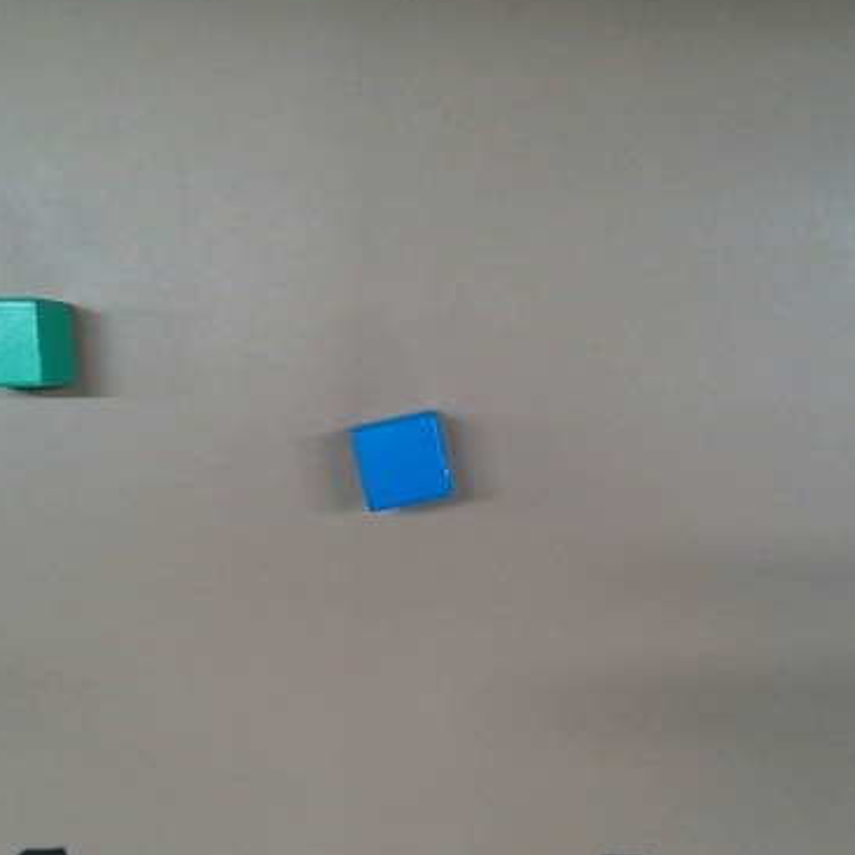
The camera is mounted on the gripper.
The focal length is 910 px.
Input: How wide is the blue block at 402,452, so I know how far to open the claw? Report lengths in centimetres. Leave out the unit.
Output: 4.9
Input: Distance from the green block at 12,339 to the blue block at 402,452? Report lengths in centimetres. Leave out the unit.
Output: 22.8
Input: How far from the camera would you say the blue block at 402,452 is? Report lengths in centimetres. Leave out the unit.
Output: 51.6
